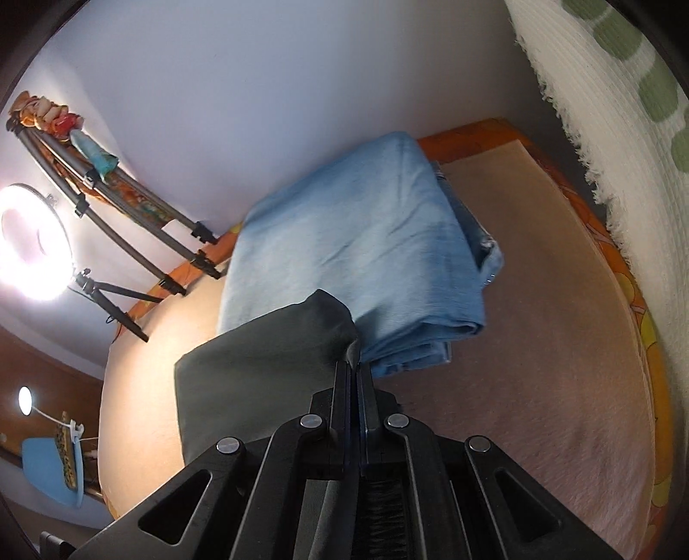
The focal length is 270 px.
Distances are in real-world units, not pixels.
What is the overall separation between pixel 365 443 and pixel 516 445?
11.0cm

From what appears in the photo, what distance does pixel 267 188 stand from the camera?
0.348m

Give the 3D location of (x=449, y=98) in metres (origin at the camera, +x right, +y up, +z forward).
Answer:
(0.124, 0.240, 0.235)

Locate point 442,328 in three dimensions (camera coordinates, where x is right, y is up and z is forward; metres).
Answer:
(0.045, -0.015, 0.120)

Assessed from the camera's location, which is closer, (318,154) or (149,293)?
(318,154)

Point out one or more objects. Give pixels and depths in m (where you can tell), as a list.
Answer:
- black tripod (107, 304)
- pinkish-beige plush bed cover (538, 344): 0.131 m
- folded light blue denim garment (366, 241): 0.181 m
- glowing ring light (30, 250)
- dark pants (258, 366): 0.158 m

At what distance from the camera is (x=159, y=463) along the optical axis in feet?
0.776

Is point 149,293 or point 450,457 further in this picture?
point 149,293

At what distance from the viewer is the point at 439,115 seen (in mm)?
257

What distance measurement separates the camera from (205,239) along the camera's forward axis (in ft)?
1.319

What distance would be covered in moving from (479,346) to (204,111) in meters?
0.381

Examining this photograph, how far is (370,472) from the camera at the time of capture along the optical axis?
62 mm

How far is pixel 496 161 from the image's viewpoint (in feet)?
0.703

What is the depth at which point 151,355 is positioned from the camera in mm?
366

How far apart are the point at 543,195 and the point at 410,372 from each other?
192mm

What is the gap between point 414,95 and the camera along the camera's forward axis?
0.237 m

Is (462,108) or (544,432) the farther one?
(462,108)

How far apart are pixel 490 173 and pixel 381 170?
0.111 metres
